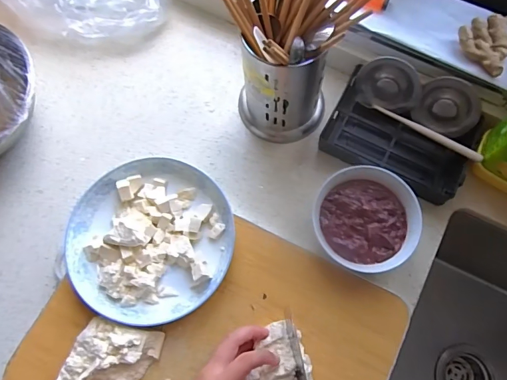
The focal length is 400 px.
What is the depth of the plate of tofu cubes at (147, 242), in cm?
48.3
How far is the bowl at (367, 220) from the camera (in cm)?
48.9
